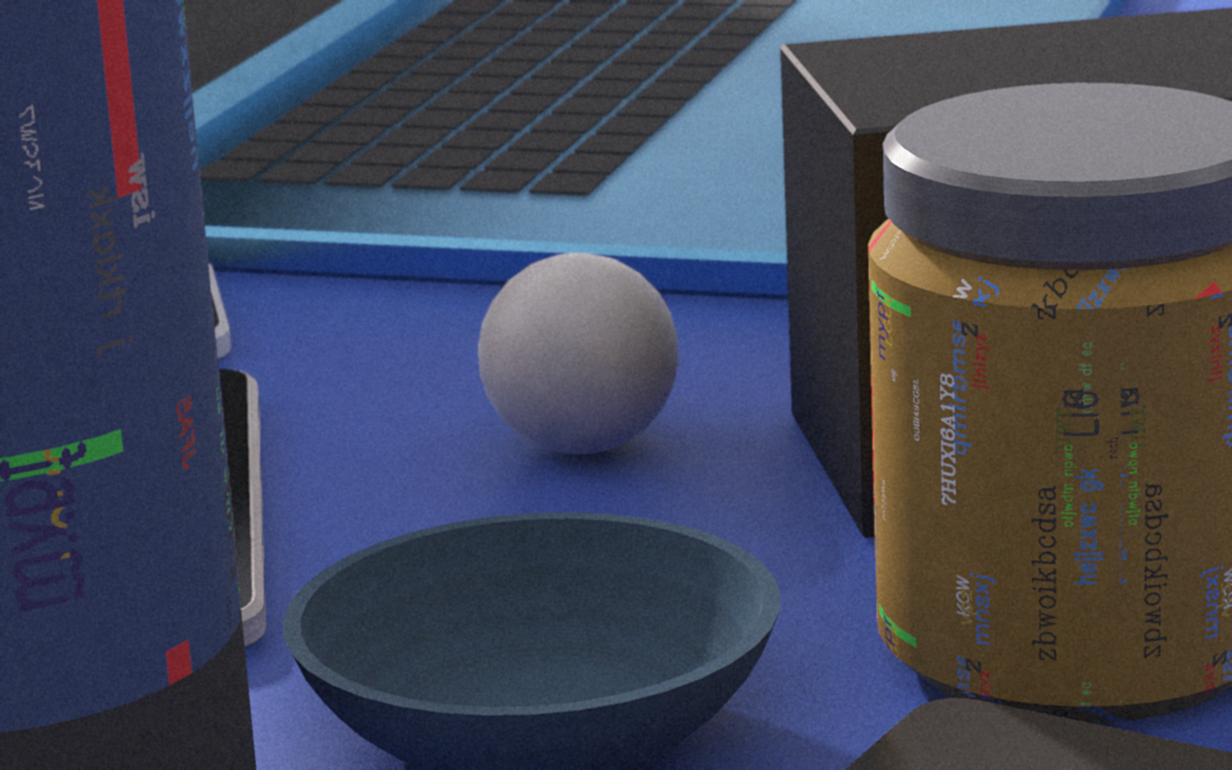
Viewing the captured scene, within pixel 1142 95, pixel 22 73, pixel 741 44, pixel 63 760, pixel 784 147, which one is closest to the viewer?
pixel 22 73

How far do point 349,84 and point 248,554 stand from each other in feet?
1.136

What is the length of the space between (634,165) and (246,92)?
0.147m

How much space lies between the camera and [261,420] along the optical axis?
708 millimetres

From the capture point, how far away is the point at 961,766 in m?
0.515

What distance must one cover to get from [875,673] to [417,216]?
276 millimetres

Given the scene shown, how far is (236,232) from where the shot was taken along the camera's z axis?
0.807 metres

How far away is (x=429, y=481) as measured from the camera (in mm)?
668

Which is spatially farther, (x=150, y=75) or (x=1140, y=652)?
(x=1140, y=652)

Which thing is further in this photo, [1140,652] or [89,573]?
[1140,652]

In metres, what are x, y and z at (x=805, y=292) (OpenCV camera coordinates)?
(0.039, -0.019, 0.663)

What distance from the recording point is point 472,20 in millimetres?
1007

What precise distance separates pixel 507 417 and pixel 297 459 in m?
0.049

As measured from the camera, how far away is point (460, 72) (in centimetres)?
94.4

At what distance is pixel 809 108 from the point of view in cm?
63.9

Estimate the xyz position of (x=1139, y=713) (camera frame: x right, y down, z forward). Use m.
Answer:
(0.089, 0.056, 0.543)

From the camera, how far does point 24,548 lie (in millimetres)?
462
